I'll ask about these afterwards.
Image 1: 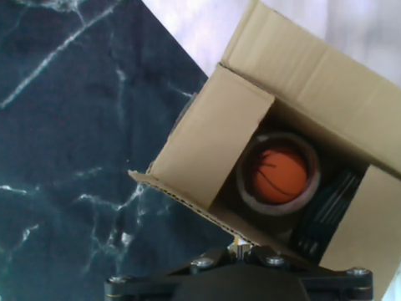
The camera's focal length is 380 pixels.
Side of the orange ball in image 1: right.
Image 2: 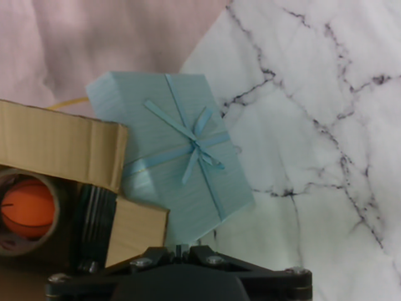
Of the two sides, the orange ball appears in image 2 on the left.
